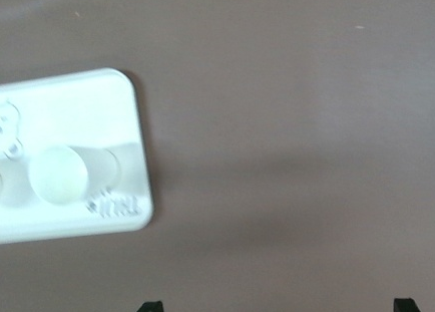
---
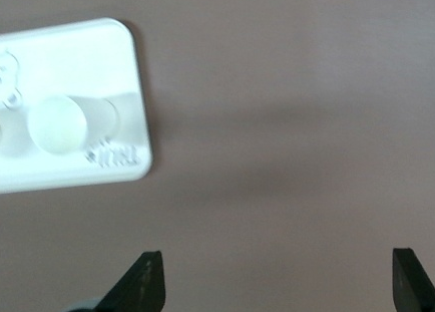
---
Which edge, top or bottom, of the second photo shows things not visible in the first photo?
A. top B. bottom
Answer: B. bottom
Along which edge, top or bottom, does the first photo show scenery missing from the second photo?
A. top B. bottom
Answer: A. top
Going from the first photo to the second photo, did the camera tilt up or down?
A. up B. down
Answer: B. down
